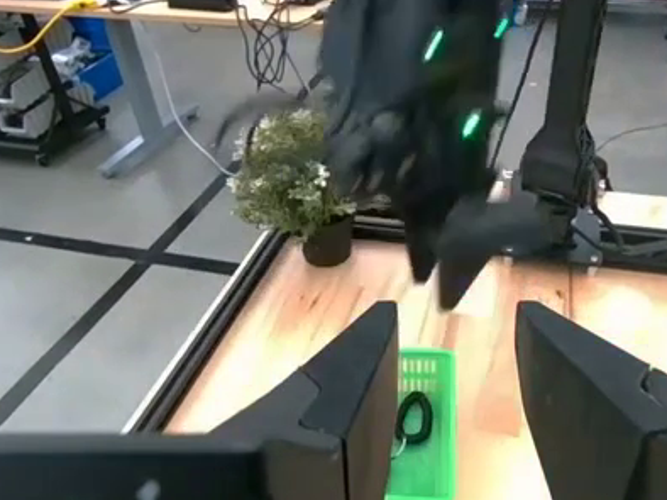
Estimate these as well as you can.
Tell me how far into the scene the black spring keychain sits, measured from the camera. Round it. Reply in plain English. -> Depth: 0.52 meters.
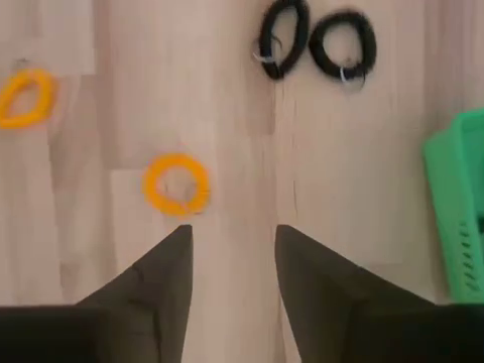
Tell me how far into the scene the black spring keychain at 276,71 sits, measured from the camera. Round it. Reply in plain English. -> Depth: 0.24 meters.
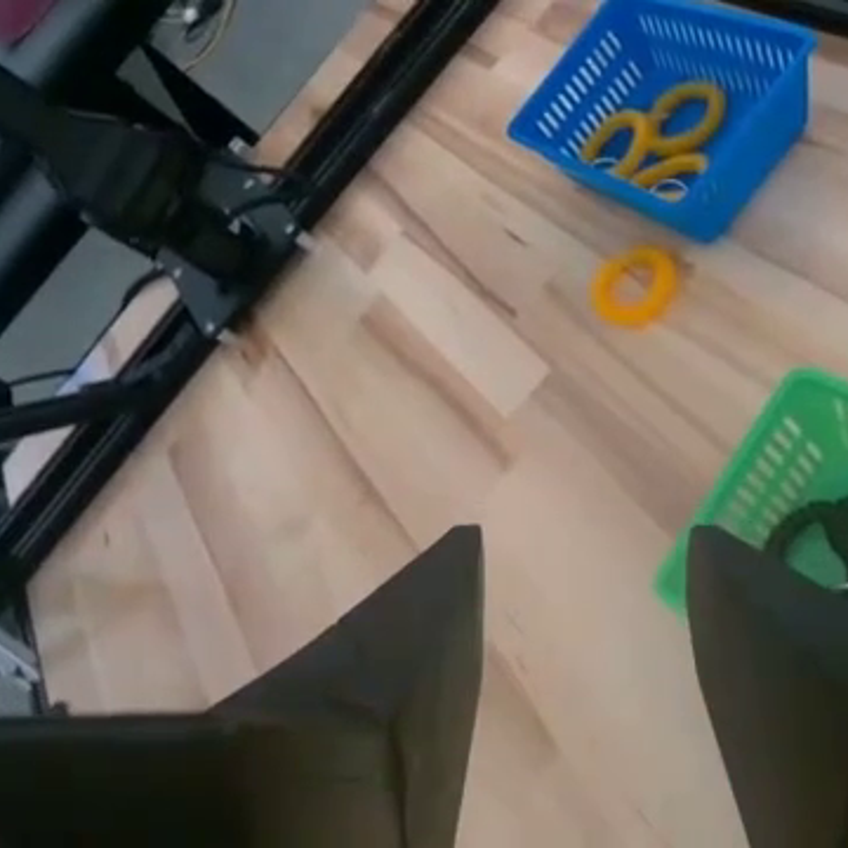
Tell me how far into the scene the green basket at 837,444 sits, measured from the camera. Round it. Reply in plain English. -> Depth: 0.34 meters.
